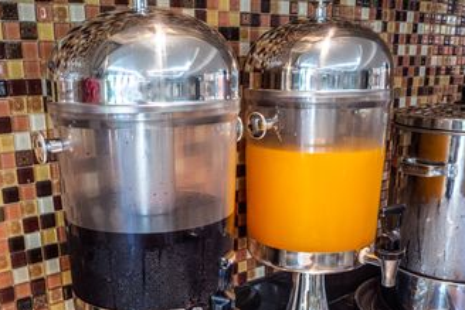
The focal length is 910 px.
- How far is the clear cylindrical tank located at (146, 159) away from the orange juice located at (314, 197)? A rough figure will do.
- 0.28 m.
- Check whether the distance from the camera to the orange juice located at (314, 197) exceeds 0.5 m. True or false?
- True.
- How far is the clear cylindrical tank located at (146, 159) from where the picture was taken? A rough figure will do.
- 1.00 m.
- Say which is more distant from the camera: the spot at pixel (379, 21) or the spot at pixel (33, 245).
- The spot at pixel (379, 21).
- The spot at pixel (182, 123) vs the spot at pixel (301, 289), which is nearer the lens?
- The spot at pixel (182, 123).
